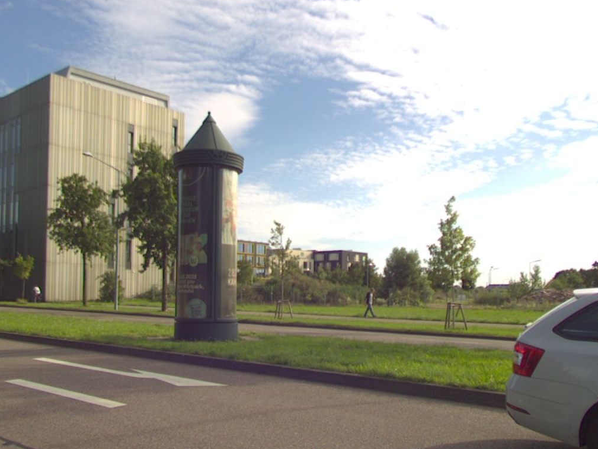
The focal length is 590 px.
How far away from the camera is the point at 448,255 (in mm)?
23515

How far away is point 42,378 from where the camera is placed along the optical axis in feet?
30.1

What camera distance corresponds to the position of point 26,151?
65457 millimetres

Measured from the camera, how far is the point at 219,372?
966cm

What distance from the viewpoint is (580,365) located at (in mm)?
4351

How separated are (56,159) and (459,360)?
200 feet

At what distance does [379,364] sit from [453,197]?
54.7 ft

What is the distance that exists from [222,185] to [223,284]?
7.40 feet

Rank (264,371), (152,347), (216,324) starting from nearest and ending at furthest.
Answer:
(264,371)
(152,347)
(216,324)

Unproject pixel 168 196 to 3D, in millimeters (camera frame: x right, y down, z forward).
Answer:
(-7673, -1568, 34629)

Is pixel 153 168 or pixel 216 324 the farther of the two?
pixel 153 168

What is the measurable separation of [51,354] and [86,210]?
31.5m

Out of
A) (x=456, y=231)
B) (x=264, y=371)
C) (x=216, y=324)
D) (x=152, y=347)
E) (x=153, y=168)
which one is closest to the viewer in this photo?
(x=264, y=371)

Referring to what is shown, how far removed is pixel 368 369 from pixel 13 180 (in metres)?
68.0

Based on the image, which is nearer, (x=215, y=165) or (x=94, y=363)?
(x=94, y=363)

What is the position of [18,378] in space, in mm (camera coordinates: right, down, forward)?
(-4429, 2347, 9042)

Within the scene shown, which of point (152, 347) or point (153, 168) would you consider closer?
point (152, 347)

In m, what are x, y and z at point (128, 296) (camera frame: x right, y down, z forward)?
(-19.93, 8.16, 68.03)

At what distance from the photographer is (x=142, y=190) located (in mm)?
37858

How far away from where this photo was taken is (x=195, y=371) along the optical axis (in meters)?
9.79

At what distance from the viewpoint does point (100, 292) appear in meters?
61.1

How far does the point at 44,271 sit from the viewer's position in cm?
6092

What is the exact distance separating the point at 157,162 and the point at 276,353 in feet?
93.6
